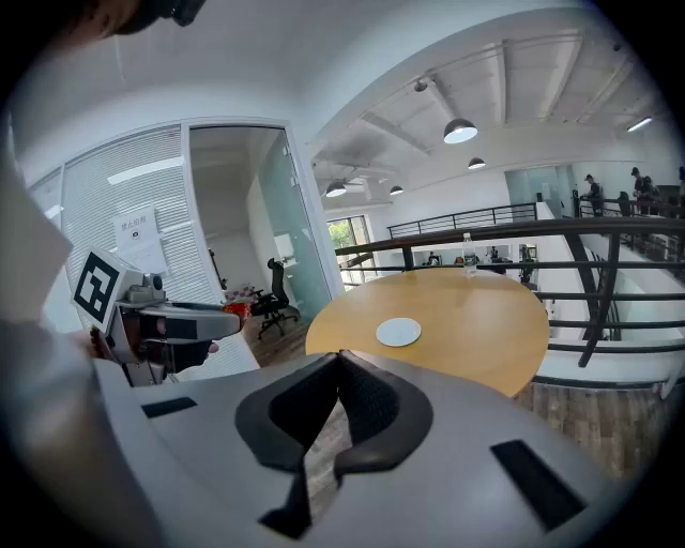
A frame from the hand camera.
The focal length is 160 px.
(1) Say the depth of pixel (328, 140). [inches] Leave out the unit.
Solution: 58.6
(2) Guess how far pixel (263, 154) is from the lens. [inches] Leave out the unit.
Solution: 72.8
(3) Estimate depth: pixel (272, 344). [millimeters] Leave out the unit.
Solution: 2080
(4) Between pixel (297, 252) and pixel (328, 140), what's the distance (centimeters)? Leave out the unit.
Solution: 131.5
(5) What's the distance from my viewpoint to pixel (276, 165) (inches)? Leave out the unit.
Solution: 62.9
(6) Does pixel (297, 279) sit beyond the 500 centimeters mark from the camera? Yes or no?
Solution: No
